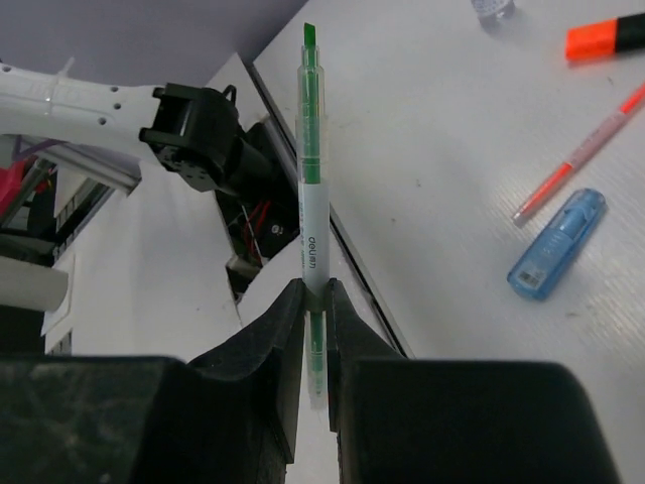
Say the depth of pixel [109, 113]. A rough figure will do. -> 36cm.
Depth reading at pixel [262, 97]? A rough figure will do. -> 56cm.
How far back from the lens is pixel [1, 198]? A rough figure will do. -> 112cm.
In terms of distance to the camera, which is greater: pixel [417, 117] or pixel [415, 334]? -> Pixel [417, 117].
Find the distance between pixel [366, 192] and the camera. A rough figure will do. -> 39cm.
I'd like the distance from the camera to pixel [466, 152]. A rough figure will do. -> 34cm.
